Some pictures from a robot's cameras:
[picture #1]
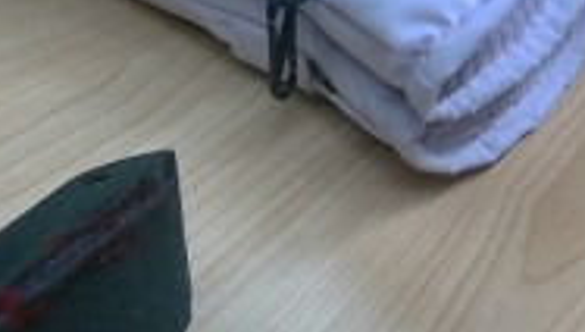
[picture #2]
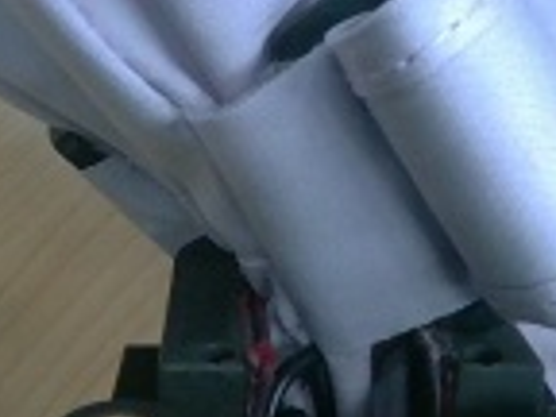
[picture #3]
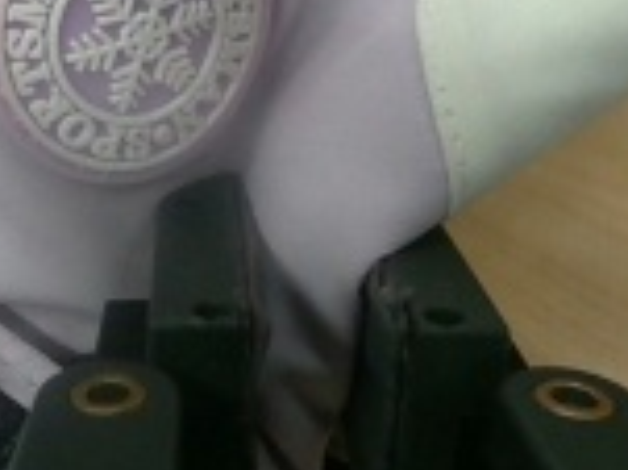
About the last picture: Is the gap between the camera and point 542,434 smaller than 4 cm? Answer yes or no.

No.

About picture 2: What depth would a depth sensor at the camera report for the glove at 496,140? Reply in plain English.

The distance between the lens and the glove at 496,140 is 7.2 cm.

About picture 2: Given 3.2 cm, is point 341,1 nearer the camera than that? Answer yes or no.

No.

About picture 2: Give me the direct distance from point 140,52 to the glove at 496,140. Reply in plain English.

The segment joining point 140,52 and the glove at 496,140 has a length of 3.2 cm.

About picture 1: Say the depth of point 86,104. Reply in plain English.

Point 86,104 appears at a camera distance of 20.0 cm.

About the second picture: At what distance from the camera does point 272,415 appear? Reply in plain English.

Judging by eye, point 272,415 is 8.6 cm from the camera.

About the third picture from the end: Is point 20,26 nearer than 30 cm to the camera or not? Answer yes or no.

Yes.

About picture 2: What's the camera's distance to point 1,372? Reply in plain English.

From where the picture was taken, point 1,372 is about 22.2 cm away.

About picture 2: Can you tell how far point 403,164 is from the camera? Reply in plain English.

Point 403,164 has a depth from the camera of 7.7 cm.

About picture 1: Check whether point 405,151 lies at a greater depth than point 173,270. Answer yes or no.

Yes.

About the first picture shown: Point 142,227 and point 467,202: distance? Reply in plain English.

Point 467,202 lies at a distance from point 142,227 of about 10.5 cm.

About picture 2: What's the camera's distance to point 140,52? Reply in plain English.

The photo places point 140,52 at a depth of 7.5 cm.

